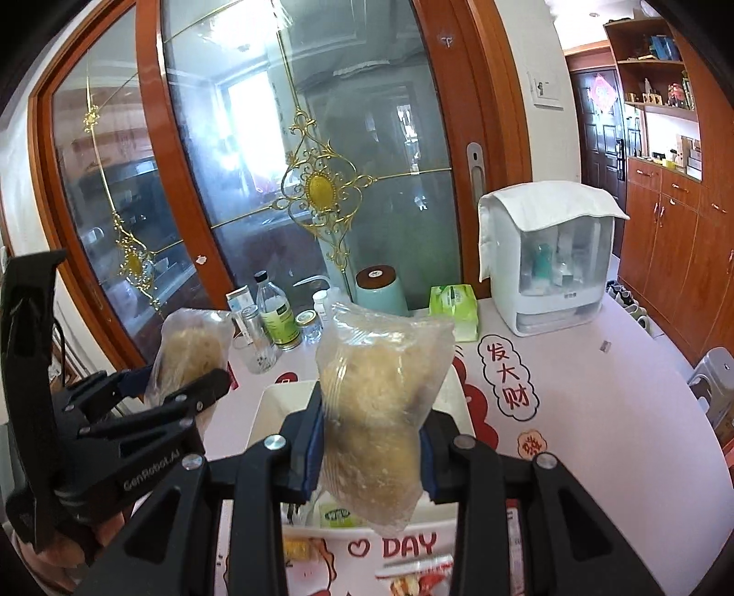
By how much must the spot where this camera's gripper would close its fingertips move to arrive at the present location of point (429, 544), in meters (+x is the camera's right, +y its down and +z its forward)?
(0.077, 0.255, 0.133)

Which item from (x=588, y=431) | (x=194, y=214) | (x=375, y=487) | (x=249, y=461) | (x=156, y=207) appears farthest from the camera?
(x=156, y=207)

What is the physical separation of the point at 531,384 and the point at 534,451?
13.5 centimetres

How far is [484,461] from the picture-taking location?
64 mm

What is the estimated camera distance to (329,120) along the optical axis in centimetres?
48.2

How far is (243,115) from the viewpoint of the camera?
46.0 cm

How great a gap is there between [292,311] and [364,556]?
0.590 m

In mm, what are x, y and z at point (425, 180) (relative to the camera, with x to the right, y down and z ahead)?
(127, -296, 558)

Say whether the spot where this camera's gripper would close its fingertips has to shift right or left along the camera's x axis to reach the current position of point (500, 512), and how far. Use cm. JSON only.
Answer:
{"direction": "right", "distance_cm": 2.9}

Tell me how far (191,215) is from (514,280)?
739mm

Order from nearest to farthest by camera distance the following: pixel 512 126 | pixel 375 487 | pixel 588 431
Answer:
1. pixel 375 487
2. pixel 588 431
3. pixel 512 126

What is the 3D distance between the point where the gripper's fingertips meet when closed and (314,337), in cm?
55.8

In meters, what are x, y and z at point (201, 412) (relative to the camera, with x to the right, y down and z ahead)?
(-0.102, 0.059, 0.142)

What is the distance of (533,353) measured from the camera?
0.483 m

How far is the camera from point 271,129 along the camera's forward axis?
0.486m

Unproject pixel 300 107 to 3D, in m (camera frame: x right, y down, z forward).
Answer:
(-0.143, -0.440, 0.463)

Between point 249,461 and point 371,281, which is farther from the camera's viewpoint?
point 371,281

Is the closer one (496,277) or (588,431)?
(588,431)

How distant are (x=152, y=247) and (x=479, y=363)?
3.151 feet

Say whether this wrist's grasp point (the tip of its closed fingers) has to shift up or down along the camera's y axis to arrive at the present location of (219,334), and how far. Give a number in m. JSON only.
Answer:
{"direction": "up", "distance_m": 0.024}

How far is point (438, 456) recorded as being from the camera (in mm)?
73

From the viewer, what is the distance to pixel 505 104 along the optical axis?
16.08 inches

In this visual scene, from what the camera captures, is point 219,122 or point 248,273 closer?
point 219,122

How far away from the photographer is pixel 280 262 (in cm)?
66.5

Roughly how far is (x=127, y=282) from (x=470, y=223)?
44.20 inches

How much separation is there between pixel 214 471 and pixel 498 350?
0.545m

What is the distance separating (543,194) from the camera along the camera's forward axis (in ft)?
1.264
